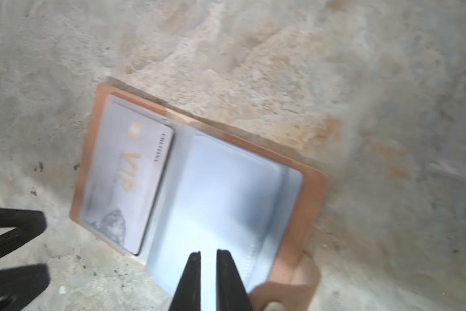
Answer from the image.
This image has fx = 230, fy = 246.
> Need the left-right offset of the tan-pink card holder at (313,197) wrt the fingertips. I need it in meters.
0.055 meters right, more or less.
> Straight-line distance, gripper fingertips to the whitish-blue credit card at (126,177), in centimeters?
It measures 8.9 centimeters.
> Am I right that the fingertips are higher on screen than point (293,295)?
Yes.
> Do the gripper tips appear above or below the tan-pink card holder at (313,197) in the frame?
In the frame, the gripper tips are below the tan-pink card holder at (313,197).
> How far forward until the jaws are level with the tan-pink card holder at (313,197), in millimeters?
28 millimeters forward.
